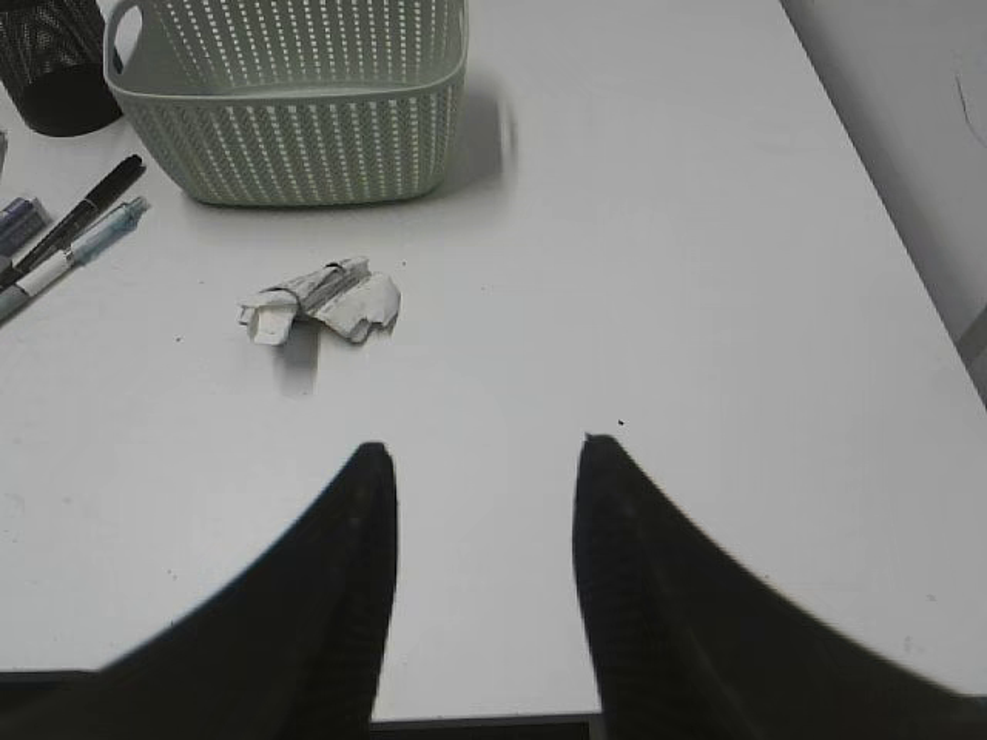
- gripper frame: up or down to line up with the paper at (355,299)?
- Down.
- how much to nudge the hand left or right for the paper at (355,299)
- Left by 7.0 cm.
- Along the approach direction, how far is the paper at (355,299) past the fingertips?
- Approximately 30.3 cm.
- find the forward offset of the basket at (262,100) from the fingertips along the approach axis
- Approximately 33.3 cm.
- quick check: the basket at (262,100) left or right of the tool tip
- Left.
